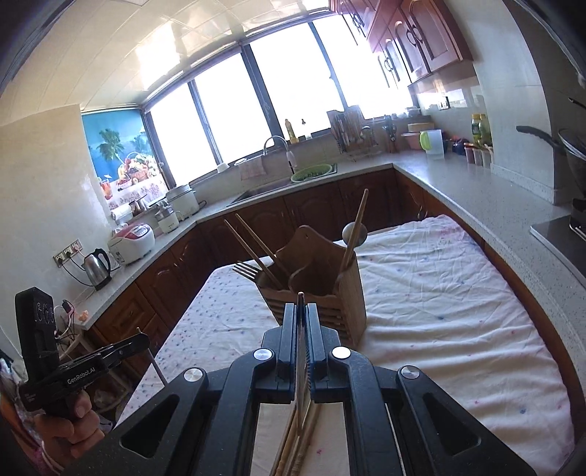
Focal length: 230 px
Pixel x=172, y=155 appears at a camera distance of 205.1 cm.
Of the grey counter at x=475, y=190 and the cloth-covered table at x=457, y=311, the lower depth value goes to the cloth-covered table.
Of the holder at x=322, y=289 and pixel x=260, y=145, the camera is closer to the holder at x=322, y=289.
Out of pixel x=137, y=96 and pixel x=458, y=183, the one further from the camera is pixel x=137, y=96.
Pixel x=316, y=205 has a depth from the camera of 137.6 cm.
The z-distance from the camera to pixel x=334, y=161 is 168.9 cm.
